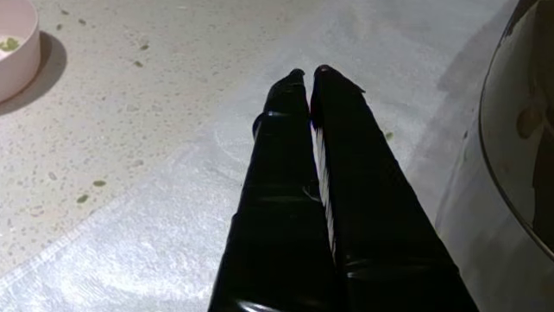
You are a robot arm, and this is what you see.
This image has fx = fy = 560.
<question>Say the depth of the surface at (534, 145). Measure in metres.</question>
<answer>0.170</answer>
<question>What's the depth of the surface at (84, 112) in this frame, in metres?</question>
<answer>0.440</answer>
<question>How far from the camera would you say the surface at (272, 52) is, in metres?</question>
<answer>0.484</answer>
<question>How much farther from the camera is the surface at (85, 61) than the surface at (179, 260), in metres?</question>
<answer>0.135</answer>
